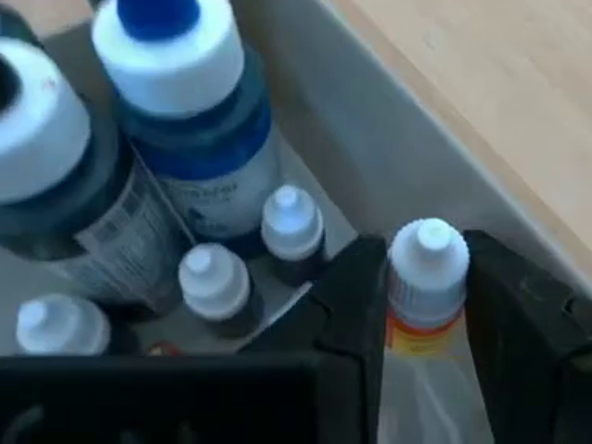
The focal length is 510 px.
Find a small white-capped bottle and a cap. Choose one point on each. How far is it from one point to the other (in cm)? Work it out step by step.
Small white-capped bottle: at (293, 230), depth: about 14.1 cm
Cap: at (429, 252), depth: about 8.9 cm
Gap across the image: about 3.2 cm
Depth gap = 14.1 - 8.9 = 5.2 cm
Total distance = sqrt(gap across the image^2 + depth gap^2) = sqrt(3.2^2 + 5.2^2) = 6.1 cm
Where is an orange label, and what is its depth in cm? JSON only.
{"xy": [411, 340], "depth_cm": 10.4}
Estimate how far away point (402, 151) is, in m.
0.13
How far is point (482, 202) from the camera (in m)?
0.11
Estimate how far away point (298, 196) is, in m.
0.14
